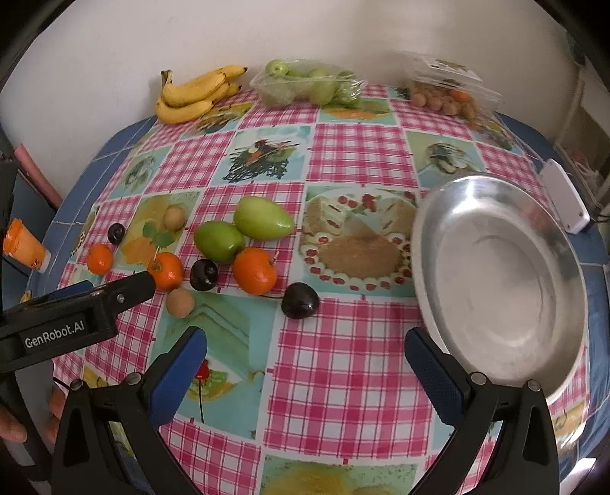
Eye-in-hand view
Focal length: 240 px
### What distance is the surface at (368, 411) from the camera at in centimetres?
About 13.6 centimetres.

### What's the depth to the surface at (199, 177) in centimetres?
About 27.3 centimetres.

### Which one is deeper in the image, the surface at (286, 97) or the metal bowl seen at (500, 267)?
The surface at (286, 97).

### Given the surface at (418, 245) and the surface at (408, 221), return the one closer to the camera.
The surface at (418, 245).

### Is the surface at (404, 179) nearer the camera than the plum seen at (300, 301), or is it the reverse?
The plum seen at (300, 301).

